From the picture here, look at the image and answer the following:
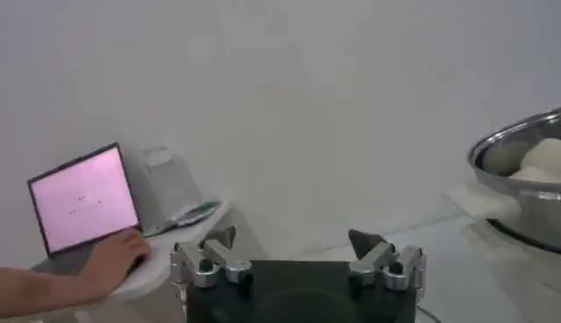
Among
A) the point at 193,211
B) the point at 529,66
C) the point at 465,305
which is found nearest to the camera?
the point at 465,305

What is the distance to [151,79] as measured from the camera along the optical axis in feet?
2.416

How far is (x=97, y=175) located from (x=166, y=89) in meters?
0.312

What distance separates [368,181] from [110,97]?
0.704 meters

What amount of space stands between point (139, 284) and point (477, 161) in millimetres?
538

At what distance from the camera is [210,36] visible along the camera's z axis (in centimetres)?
67.9

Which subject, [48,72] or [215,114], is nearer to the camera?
[215,114]

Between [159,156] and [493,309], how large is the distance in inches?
28.33

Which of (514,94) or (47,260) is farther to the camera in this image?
(47,260)

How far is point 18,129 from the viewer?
85.7 centimetres

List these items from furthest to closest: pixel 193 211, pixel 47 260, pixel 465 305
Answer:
pixel 47 260
pixel 193 211
pixel 465 305

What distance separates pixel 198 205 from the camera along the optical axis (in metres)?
0.776

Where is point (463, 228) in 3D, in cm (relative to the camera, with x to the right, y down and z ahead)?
(25.8, 9.3, 40.2)

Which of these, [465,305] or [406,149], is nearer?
[465,305]

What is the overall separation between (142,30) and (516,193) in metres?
0.799

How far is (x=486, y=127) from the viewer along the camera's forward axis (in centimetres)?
61.1

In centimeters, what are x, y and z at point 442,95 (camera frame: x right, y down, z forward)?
(34.7, -14.1, 61.0)

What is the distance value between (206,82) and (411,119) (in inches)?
19.15

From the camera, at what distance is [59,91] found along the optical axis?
2.623 ft

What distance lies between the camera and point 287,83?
2.197ft

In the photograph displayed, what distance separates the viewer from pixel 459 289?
0.466 metres

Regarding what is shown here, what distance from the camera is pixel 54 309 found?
436 mm

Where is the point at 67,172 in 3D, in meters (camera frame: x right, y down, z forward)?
(-0.603, 0.030, 0.821)
